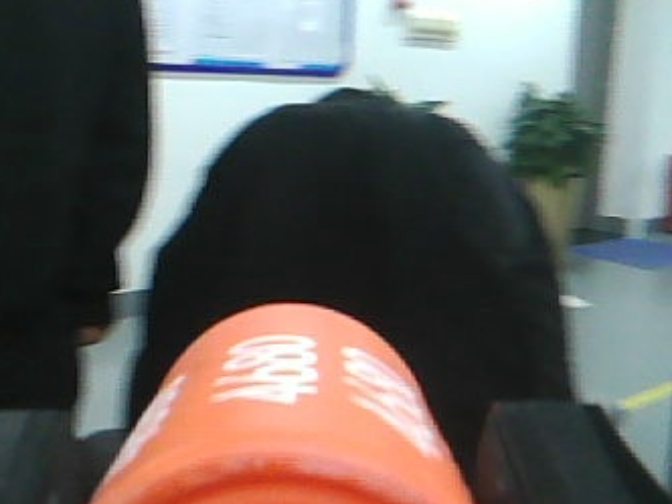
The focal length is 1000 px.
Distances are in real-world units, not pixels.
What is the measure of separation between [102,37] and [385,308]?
1.683 feet

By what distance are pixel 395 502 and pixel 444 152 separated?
929 mm

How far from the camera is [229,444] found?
0.093 m

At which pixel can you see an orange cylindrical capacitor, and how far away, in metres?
[296,436], 0.095 metres

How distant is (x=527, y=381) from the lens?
0.973 m

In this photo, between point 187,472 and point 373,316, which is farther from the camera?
point 373,316

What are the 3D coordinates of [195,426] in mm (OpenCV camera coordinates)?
(-14, 18, 103)

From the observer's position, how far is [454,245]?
0.980 meters

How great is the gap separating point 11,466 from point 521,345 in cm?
90.5

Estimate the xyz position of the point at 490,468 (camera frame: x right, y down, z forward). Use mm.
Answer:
(16, 23, 109)

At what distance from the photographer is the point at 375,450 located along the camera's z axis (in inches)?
3.79

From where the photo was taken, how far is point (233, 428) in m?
0.098

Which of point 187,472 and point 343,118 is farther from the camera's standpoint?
point 343,118

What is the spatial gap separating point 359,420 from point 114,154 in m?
1.218

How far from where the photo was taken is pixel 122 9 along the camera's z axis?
1.249m

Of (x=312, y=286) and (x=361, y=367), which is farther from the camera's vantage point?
(x=312, y=286)

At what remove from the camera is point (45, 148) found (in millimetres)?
1151

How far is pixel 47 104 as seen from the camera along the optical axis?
1143 millimetres
